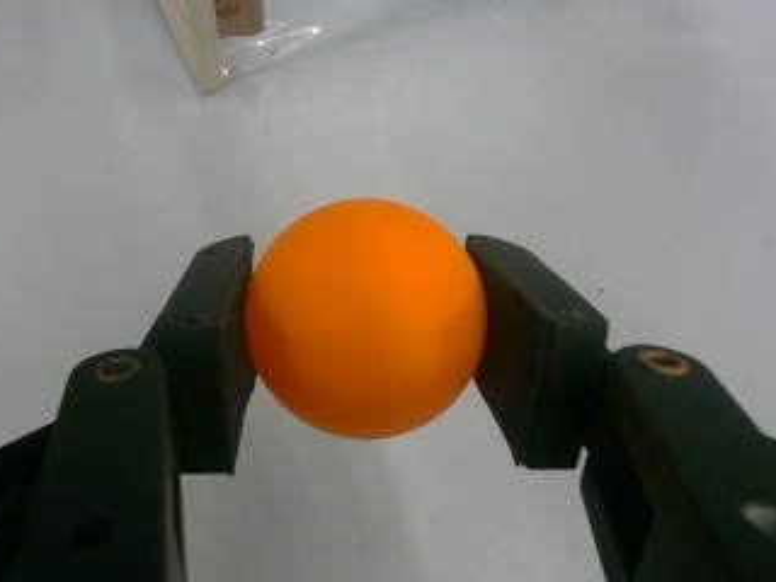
Query: Do you know how wide the orange ball is?
[a] 36.1 cm [b] 8.6 cm [c] 17.6 cm [d] 4.2 cm
Result: [d]
